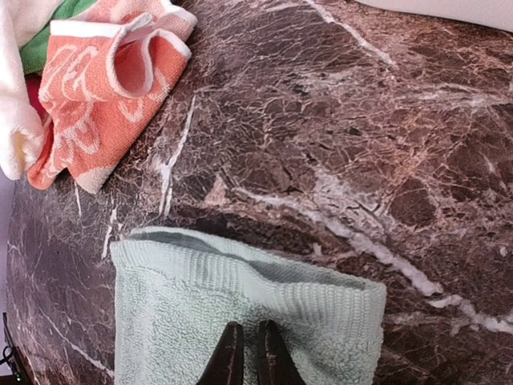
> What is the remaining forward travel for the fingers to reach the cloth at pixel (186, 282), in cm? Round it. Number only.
2
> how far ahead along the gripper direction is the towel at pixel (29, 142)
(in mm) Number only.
130
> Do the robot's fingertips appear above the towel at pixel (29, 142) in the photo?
No.
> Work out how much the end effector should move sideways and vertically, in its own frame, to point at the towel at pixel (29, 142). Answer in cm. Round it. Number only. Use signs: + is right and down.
[-20, -5]
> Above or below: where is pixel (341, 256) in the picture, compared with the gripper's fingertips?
Above.
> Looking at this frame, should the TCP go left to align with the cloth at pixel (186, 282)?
Yes.
